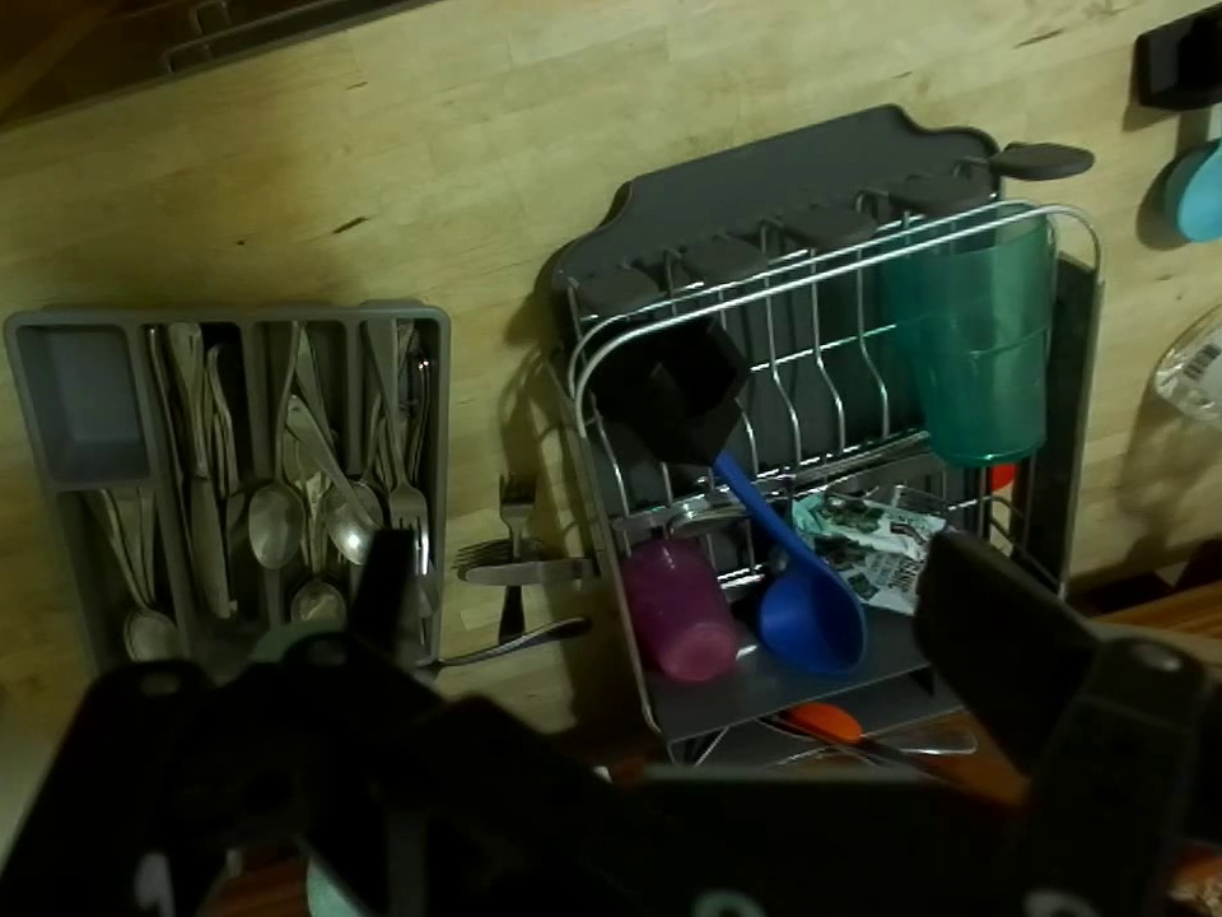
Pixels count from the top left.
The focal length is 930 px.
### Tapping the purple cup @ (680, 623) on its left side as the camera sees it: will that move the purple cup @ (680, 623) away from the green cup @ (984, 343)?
No.

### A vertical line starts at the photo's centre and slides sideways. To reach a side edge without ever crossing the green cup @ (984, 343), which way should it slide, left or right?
Left.

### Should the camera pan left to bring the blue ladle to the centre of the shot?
No.

